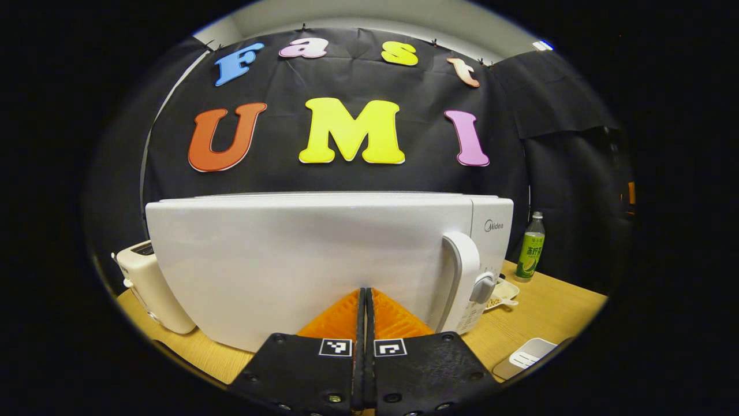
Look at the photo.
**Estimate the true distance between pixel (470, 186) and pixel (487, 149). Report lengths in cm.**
About 23.2 cm

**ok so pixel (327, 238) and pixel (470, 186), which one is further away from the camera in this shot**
Pixel (470, 186)

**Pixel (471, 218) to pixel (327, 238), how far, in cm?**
About 12.1 cm

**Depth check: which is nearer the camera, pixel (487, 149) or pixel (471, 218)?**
Pixel (471, 218)

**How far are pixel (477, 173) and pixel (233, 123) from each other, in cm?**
About 94.1 cm

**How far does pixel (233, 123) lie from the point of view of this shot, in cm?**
About 45.1 cm

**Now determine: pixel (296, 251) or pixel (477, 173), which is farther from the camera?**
Pixel (477, 173)

